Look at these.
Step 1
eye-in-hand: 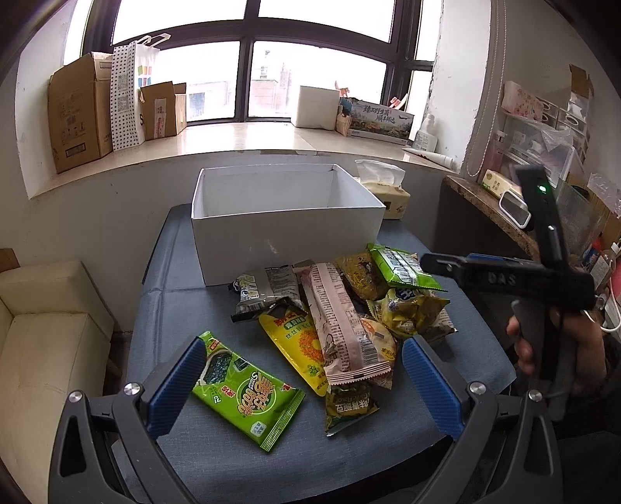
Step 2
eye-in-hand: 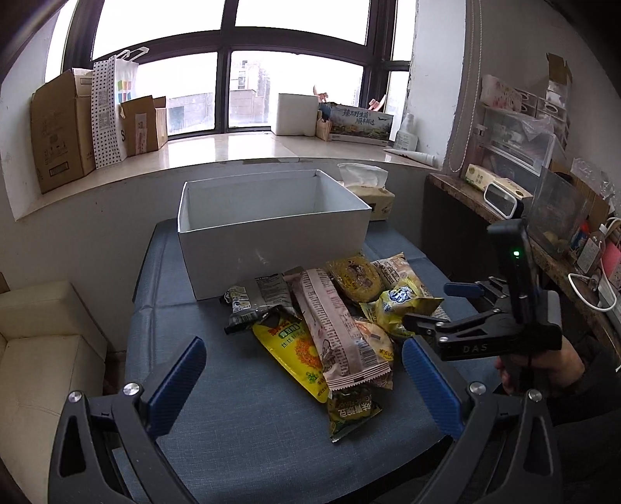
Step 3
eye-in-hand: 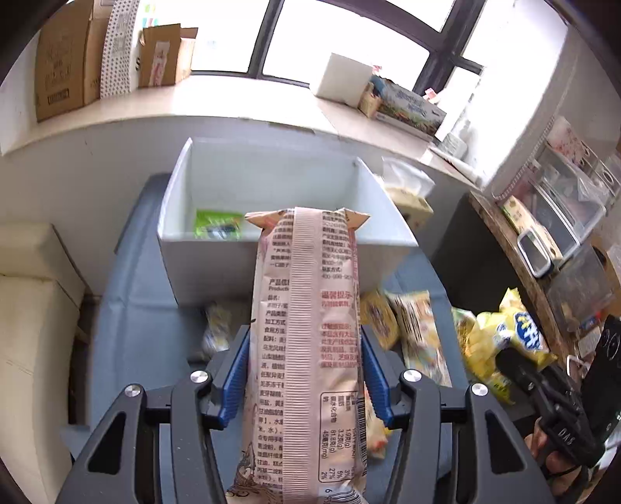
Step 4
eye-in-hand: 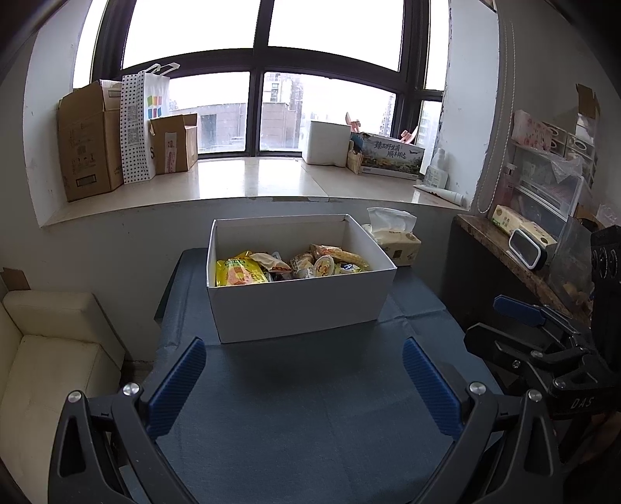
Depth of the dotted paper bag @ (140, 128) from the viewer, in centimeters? 52.9 cm
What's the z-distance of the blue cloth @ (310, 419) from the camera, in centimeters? 27.2 cm
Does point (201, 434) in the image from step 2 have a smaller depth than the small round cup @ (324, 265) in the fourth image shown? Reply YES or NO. YES
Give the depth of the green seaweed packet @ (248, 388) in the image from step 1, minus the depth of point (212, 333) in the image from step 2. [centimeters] -6.4 cm
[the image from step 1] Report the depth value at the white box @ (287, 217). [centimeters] 31.1 cm
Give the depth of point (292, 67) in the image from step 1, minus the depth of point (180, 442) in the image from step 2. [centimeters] 60.6 cm
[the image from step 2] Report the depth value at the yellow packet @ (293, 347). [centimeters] 27.0 cm
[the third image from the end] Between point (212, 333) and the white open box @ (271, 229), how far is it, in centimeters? 16.1 cm
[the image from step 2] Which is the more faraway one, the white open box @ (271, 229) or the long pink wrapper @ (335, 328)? the white open box
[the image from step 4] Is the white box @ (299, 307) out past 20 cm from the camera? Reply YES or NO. YES
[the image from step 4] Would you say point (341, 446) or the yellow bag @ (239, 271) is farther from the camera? the yellow bag @ (239, 271)
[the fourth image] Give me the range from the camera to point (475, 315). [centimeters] 116.0 cm
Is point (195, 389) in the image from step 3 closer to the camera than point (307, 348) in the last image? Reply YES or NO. YES
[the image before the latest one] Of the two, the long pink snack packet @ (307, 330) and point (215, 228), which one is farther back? point (215, 228)
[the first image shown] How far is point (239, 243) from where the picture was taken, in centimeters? 31.6 cm
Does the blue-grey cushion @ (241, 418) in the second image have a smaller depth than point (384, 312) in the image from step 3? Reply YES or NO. YES
